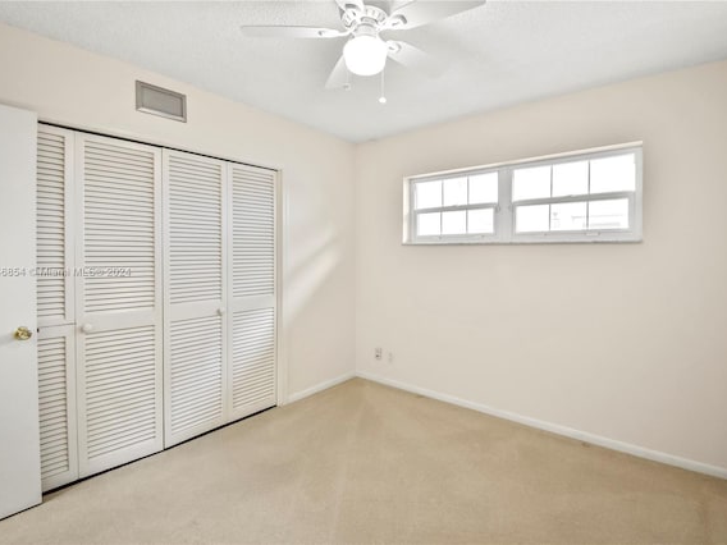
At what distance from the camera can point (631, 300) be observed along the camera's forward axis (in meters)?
2.40

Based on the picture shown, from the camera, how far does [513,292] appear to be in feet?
9.51

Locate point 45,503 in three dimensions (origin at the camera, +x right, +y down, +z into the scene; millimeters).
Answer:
(-1637, 1192, 2003)

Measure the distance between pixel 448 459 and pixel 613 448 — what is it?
3.73 ft

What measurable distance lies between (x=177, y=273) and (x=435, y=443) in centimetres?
212

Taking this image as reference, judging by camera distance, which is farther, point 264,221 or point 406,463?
point 264,221

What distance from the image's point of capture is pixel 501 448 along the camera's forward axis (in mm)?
2521

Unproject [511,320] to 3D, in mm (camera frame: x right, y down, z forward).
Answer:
(1162, 377, 2918)

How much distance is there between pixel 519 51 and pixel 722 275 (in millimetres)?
1746

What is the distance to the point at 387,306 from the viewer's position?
3.74 metres

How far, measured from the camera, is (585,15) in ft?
5.80

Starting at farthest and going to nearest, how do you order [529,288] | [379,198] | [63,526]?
[379,198] → [529,288] → [63,526]

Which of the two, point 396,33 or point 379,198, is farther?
point 379,198

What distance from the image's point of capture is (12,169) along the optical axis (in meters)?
1.89

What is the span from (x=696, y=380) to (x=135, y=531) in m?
3.16

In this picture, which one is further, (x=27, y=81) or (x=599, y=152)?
(x=599, y=152)

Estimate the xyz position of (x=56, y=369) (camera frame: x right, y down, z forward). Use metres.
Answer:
(-1.68, 0.53, 2.13)

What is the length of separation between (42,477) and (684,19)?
402 cm

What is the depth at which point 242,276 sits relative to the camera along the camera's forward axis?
299cm

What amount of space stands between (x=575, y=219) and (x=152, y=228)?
2.88 m

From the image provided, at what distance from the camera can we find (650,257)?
2324 mm

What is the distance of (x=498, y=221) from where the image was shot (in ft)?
9.92

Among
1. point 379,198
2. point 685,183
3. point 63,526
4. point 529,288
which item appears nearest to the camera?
point 63,526
